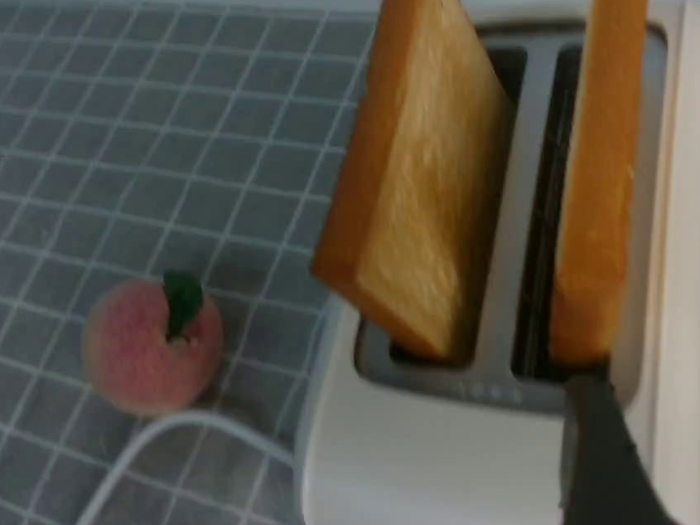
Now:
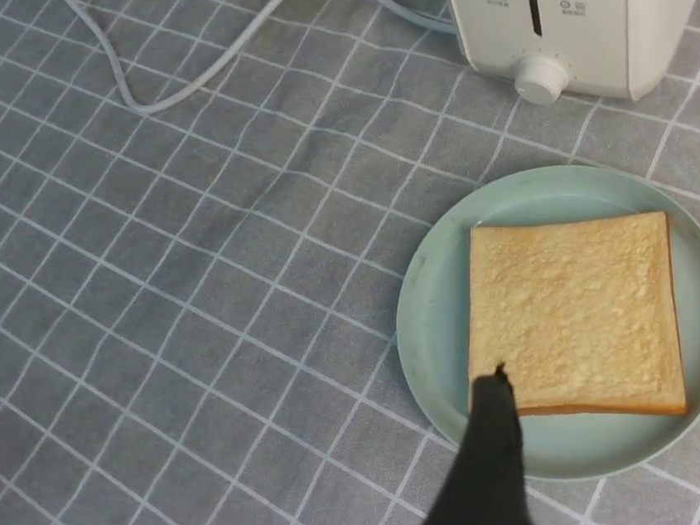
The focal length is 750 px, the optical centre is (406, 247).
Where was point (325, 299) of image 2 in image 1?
out of view
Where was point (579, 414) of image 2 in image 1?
out of view
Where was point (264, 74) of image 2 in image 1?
out of view
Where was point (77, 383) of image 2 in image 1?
out of view
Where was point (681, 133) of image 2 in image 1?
out of view
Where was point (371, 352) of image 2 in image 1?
out of view
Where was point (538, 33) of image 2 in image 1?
out of view
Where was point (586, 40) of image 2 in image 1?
out of view
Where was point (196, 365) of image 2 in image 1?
out of view
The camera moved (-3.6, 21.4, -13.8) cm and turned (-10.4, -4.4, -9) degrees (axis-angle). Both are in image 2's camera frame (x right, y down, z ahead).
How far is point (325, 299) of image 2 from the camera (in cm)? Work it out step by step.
Same point in image 1: out of view, so can't triangulate
Estimated depth ≈ 49.2 cm
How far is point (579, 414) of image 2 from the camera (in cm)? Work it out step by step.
Same point in image 1: out of view, so can't triangulate
Estimated depth ≈ 41.0 cm
